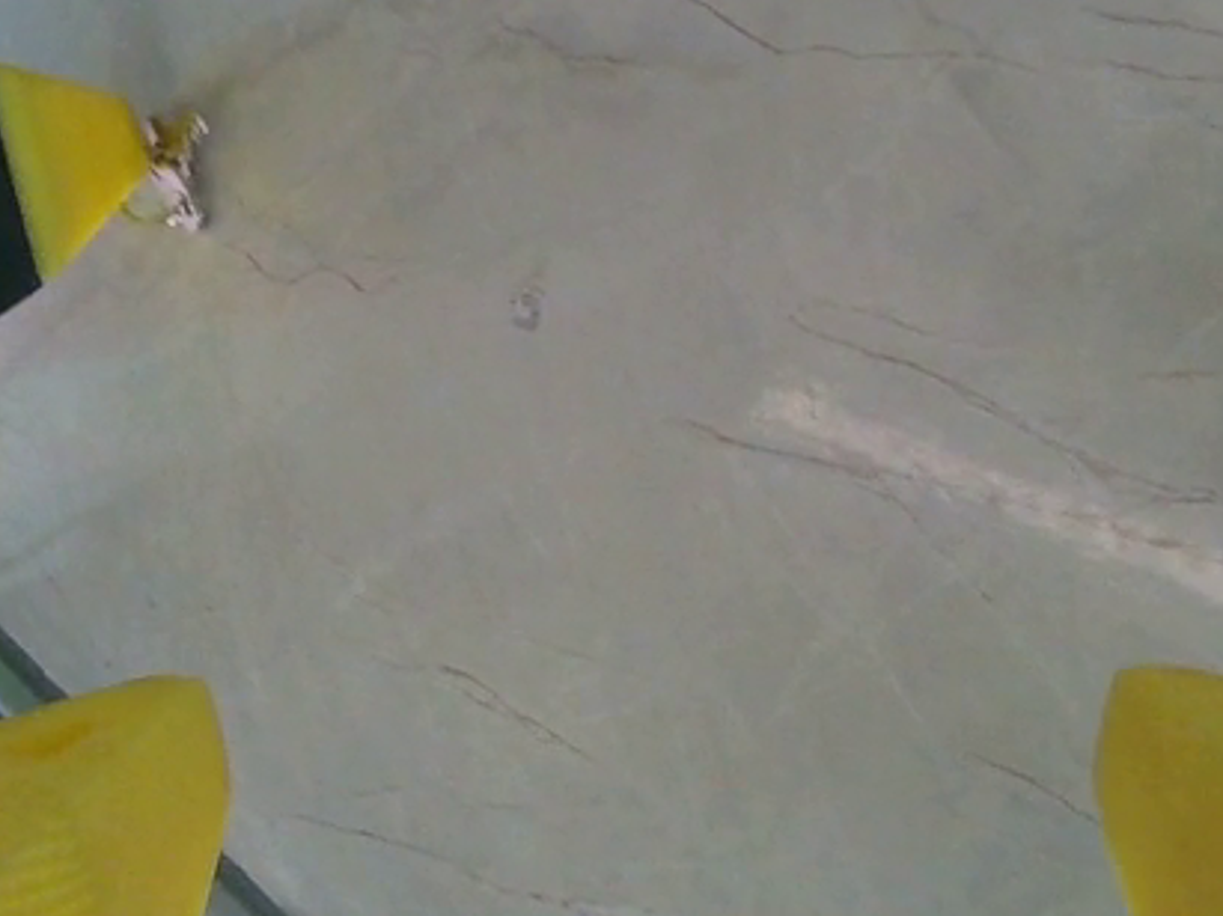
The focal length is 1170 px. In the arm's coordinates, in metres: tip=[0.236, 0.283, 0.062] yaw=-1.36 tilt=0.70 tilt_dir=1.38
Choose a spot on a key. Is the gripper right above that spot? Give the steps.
Key: at (177, 171)
Spot straight below the gripper: (938, 520)
Offset right in the image ~ -0.153 m
Offset up in the image ~ 0.033 m
Image right, in the arm's axes = (cos(yaw), sin(yaw)) = (cos(-1.36), sin(-1.36)) = (0.209, -0.978)
Image up, in the arm's axes = (-sin(yaw), cos(yaw)) = (0.978, 0.209)
Move = offset right * image right + offset up * image up = -0.153 * (0.209, -0.978) + 0.033 * (0.978, 0.209) = (0.000, 0.157) m
New position = tip + move = (0.236, 0.283) + (0.000, 0.157) = (0.236, 0.440) m
Distance to move = sqrt(0.000**2 + 0.157**2) = 0.157 m
Lined up (within 0.02 m)? 0.157 >= 0.02, so no
